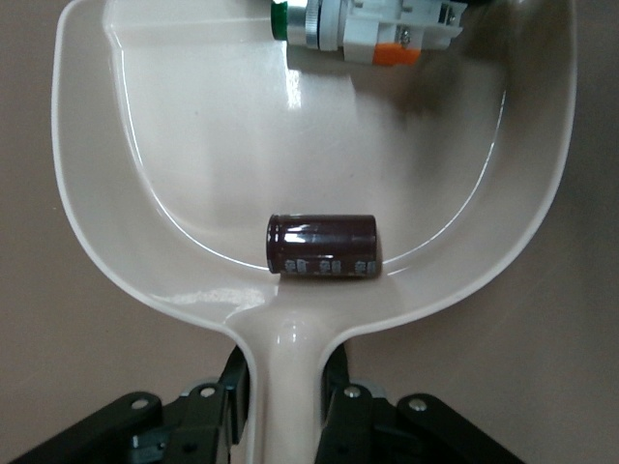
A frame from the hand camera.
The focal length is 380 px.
measured fingertip distance to the dark cylinder at pixel 306,246:
0.060m
